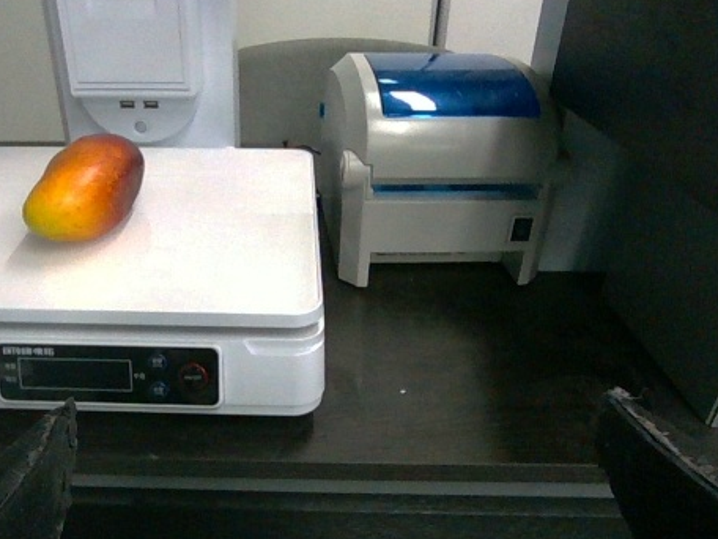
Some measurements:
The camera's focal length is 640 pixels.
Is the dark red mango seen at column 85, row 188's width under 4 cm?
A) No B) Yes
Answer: A)
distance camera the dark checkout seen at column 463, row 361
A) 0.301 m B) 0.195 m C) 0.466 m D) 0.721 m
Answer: C)
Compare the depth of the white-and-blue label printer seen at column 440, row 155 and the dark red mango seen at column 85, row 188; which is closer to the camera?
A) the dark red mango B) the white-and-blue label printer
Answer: A)
